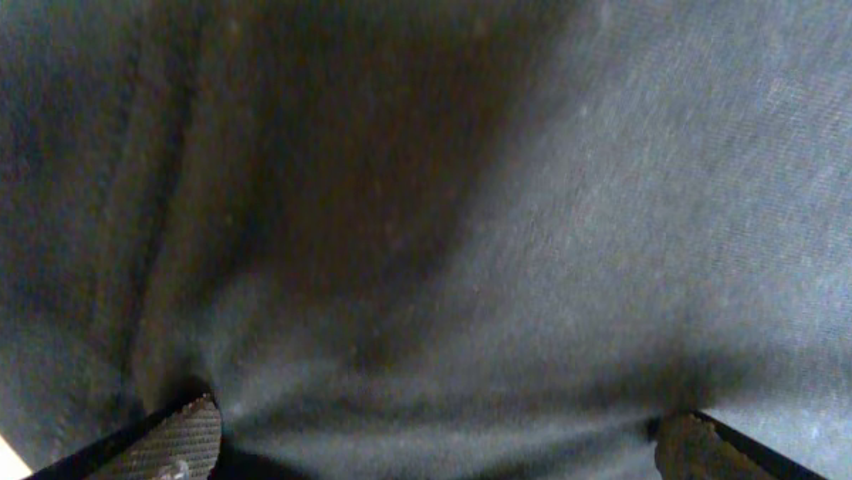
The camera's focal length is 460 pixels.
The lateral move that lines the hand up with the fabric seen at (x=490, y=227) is 1.0 centimeters right.
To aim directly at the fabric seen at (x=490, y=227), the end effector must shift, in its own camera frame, up.
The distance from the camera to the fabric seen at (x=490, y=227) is 8.1 centimeters.
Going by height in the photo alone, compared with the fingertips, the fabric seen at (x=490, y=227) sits higher.
